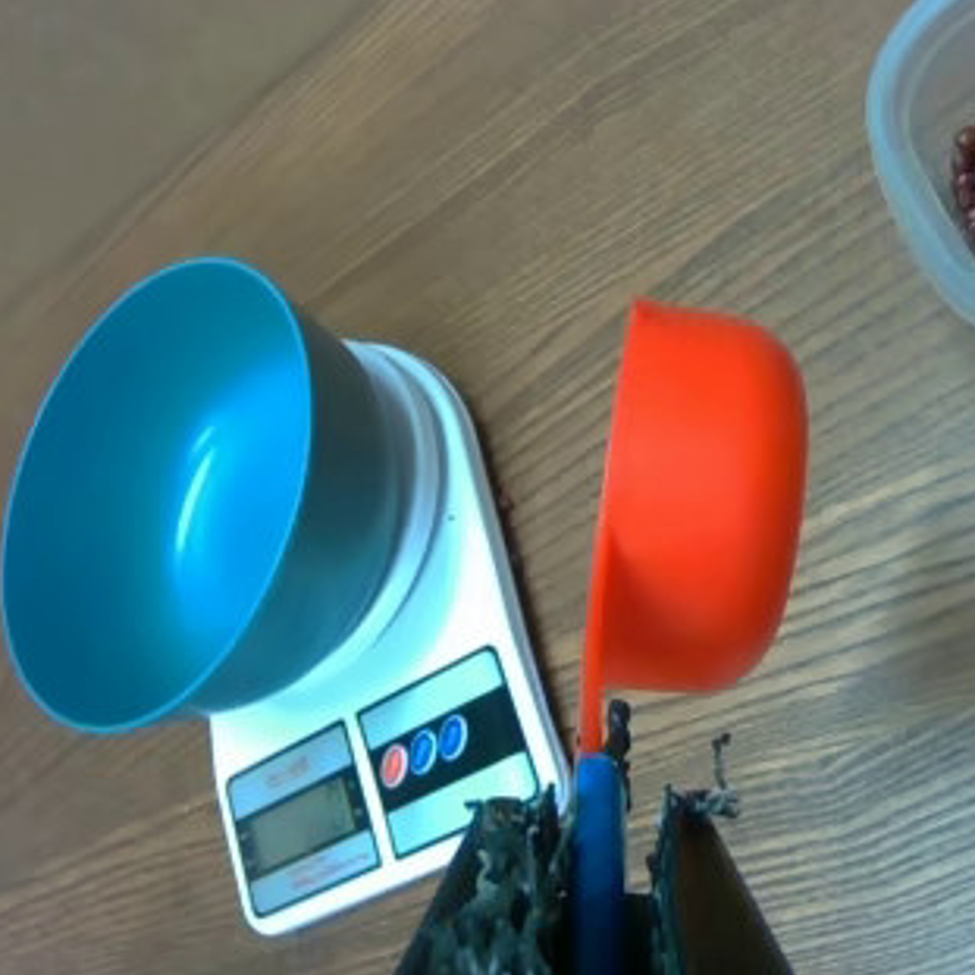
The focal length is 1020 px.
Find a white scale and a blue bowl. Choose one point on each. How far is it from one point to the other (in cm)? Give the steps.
White scale: pixel (402, 735), depth ≈ 36.7 cm
Blue bowl: pixel (202, 525), depth ≈ 42.6 cm
Gap in the image plane ≈ 12.2 cm
Depth gap = 42.6 − 36.7 = 5.9 cm
Total distance = √(gap in the image plane² + depth gap²) = √(12.2² + 5.9²) = 13.6 cm
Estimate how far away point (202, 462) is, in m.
0.427
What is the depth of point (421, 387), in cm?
40.1
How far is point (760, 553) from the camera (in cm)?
12.1
